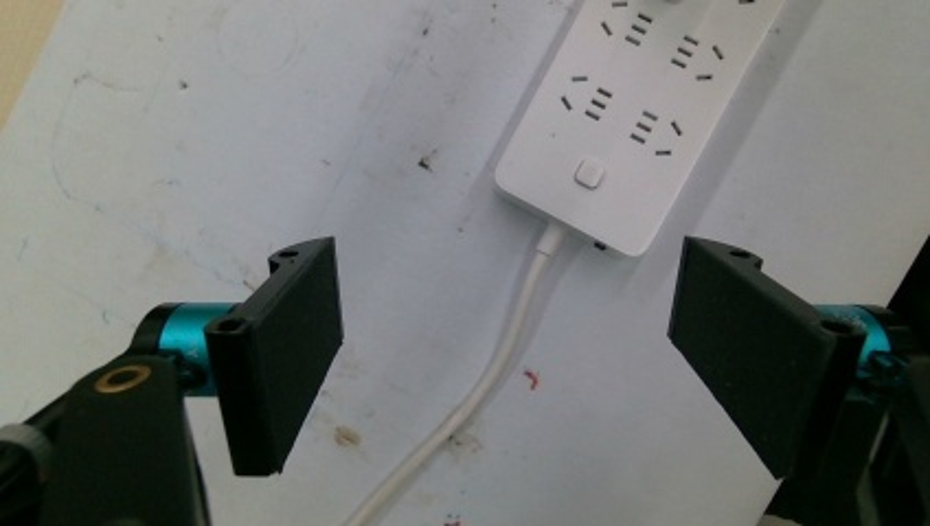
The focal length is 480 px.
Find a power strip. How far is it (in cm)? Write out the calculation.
Position in the image: (654, 58)
Edge pixels: (560, 51), (710, 133)
Size in pixels = √((710 − 560)² + (133 − 51)²) = 171 px
Real size ≈ 8.5 cm
Depth = focal length × real size ÷ size in pixels = 480 × 8.5 ÷ 171 = 23.9 cm
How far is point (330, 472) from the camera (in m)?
0.278
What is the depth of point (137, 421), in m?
0.058
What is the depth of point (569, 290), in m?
0.267
